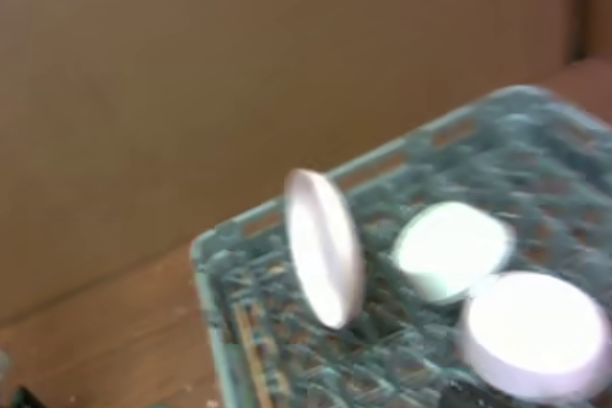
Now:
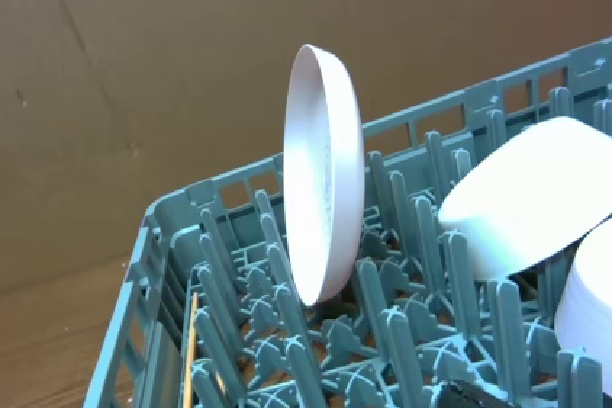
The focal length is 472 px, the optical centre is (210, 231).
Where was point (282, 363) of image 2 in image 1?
[312, 355]
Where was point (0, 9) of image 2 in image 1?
[35, 106]
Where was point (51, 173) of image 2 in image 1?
[91, 214]
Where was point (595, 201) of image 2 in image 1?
[477, 267]
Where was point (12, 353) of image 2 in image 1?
[103, 357]
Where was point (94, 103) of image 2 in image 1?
[121, 161]
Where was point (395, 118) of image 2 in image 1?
[357, 164]
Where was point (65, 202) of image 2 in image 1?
[105, 232]
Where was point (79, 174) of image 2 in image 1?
[113, 211]
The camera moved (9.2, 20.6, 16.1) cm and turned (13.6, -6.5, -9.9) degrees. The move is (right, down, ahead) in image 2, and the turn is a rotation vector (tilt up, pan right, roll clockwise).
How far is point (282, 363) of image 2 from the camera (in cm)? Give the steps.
In image 1: (312, 355)
Lens distortion: small
Corrected for the turn = (312, 355) rotated by (-13.6, 6.5, 9.9) degrees = (347, 515)
Disparity in y = 515 - 363 = 152 px
Pixels from centre = 515 - 231 = 284 px
Depth = (focal length · move down - pixels from centre · move ahead) / disparity = (472 · 20.6 - 284 · 16.1) / 152 = (9723.2 - 4572.4) / 152 = 5150.8 / 152 = 33.9 cm
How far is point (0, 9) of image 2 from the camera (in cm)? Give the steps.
In image 1: (35, 106)
Lens distortion: small
Corrected for the turn = (35, 106) rotated by (-13.6, 6.5, 9.9) degrees = (112, 201)
Disparity in y = 201 - 9 = 192 px
Pixels from centre = 201 - 231 = -30 px
Depth = (focal length · move down - pixels from centre · move ahead) / disparity = (472 · 20.6 - (-30) · 16.1) / 192 = (9723.2 - (-483)) / 192 = 10206.2 / 192 = 53.2 cm
